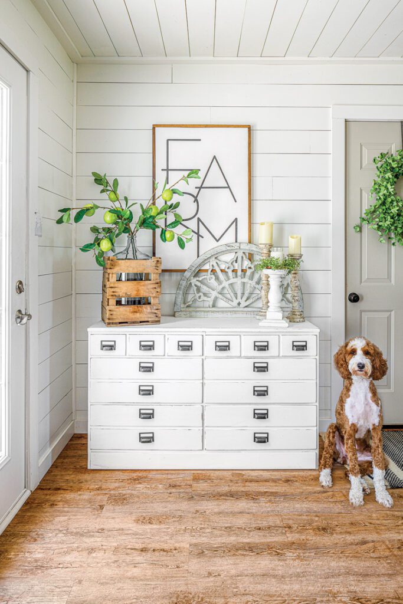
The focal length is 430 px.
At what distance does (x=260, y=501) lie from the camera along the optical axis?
2133mm

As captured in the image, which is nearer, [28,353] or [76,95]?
[28,353]

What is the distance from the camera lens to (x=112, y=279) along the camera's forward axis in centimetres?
246

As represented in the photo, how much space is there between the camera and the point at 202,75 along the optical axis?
2.85 meters

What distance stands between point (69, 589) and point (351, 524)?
121 centimetres

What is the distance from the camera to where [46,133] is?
7.80ft

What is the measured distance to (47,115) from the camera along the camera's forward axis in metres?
2.39

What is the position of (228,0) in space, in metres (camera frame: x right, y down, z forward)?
(0.13, -1.50, 2.16)

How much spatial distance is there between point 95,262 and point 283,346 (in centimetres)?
136

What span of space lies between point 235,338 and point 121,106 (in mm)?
1712

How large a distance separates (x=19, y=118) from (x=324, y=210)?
190 centimetres

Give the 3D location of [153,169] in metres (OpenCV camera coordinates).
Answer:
(-0.32, -0.87, 2.86)

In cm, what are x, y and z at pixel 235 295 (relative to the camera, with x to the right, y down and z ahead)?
(22, -5, 289)

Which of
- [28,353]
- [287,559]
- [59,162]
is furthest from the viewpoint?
[59,162]

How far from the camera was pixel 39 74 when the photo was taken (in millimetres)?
2260

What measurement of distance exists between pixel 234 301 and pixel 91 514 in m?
1.49

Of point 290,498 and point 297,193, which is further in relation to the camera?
point 297,193

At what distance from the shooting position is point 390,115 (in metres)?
2.87

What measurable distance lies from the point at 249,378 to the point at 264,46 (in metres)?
2.00

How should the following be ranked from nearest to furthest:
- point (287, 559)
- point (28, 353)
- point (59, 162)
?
point (287, 559) < point (28, 353) < point (59, 162)

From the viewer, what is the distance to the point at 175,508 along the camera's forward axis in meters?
2.08

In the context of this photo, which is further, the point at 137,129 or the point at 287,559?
the point at 137,129

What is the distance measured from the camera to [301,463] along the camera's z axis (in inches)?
97.2
